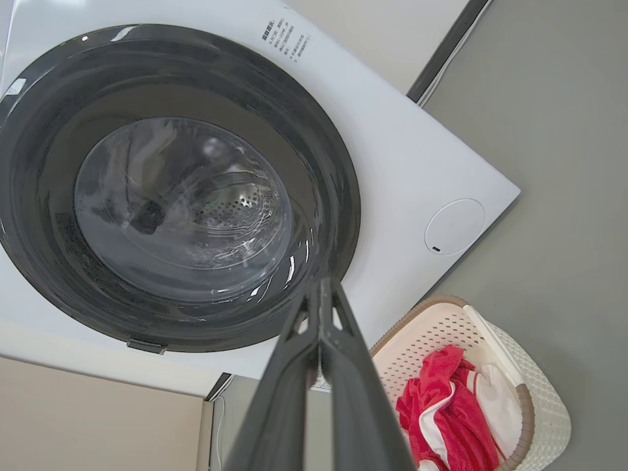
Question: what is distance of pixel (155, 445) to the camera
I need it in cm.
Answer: Approximately 120.8 centimeters.

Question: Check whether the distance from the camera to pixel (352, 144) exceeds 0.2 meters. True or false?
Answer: True.

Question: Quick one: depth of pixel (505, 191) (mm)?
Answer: Approximately 516 millimeters.

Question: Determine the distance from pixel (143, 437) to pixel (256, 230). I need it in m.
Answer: Approximately 1.174 meters.

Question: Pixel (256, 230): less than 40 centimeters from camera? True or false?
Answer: False.

